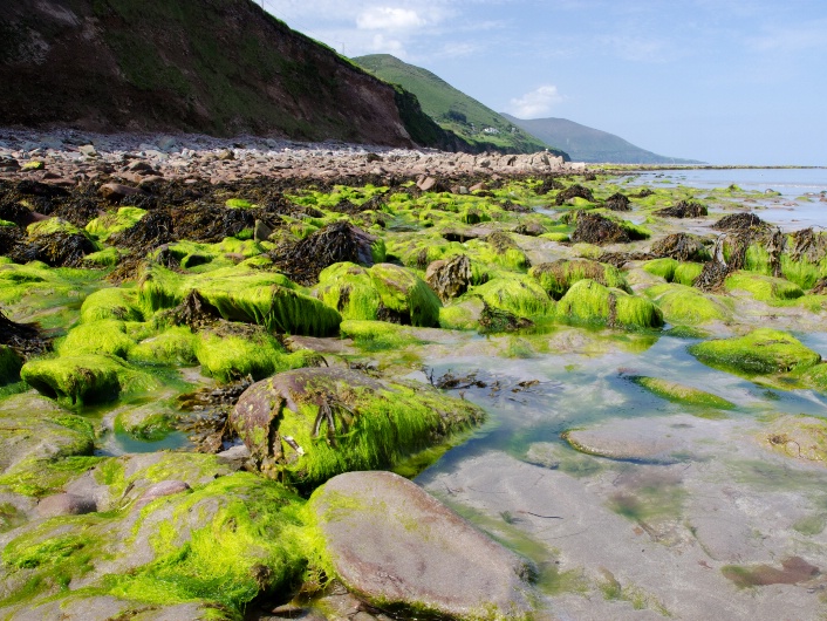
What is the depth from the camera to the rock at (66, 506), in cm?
292.4
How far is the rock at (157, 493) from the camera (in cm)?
294.1
